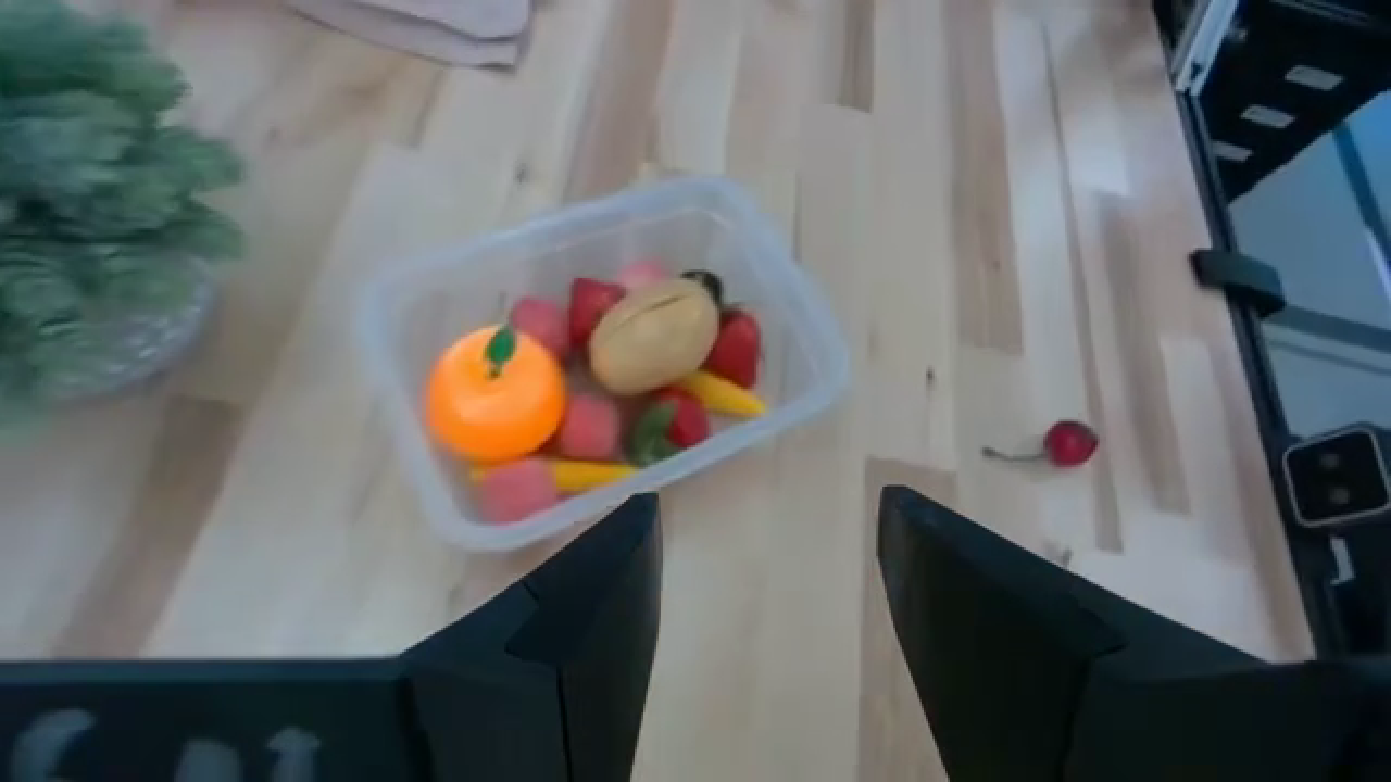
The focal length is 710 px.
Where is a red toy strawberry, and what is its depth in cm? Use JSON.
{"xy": [674, 422], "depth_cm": 28.8}
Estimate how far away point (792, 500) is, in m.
0.32
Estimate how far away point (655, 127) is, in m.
0.39
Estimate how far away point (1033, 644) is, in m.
0.06
